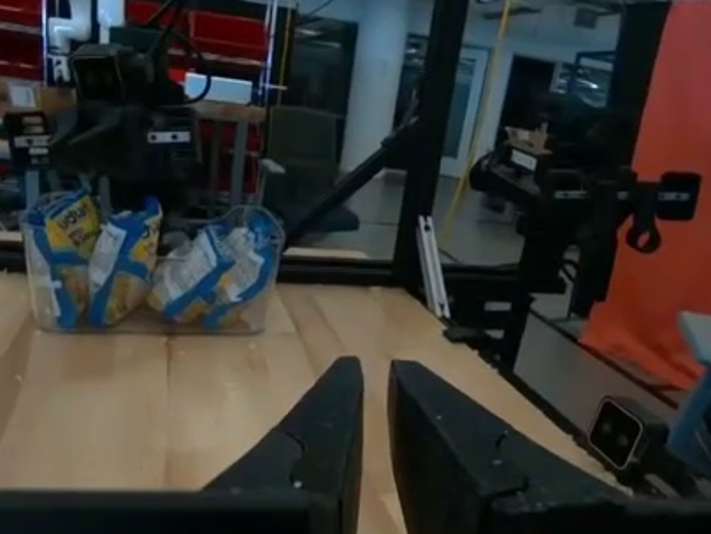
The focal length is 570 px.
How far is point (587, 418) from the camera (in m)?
0.53
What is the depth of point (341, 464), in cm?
6.5
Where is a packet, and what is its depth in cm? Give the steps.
Position in the image: (123, 259)
Endpoints: (114, 324), (130, 213)
Size in pixels = sqrt((130 - 114)**2 + (324 - 213)**2) = 112 px
Actual size ~ 11.3 cm
Depth = focal length * actual size / size in pixels = 570 * 11.3 / 112 = 57.5 cm
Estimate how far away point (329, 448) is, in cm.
6.9
